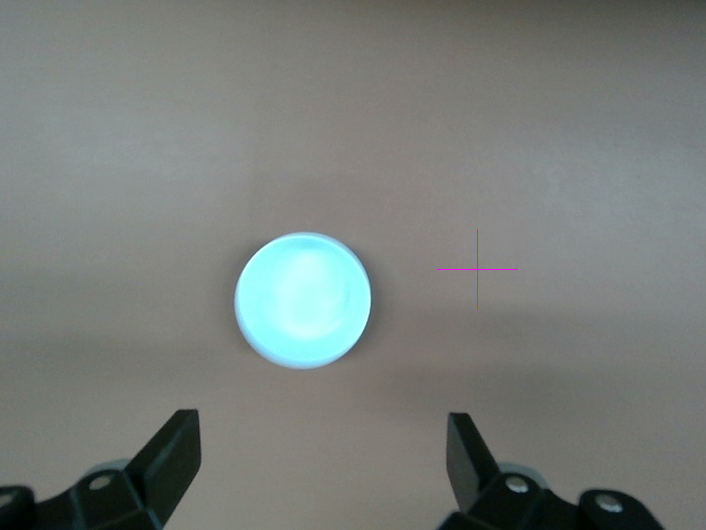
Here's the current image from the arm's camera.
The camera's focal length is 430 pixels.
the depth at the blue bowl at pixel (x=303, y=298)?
16.3 inches
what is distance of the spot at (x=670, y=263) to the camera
17.2 inches
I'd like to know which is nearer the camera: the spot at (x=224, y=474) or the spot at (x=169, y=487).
The spot at (x=169, y=487)
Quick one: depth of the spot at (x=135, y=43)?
15.7 inches
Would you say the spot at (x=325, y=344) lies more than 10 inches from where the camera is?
Yep
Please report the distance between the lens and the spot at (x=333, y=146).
16.3 inches
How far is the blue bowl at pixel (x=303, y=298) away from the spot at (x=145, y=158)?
8.0 inches
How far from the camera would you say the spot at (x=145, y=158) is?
16.1 inches
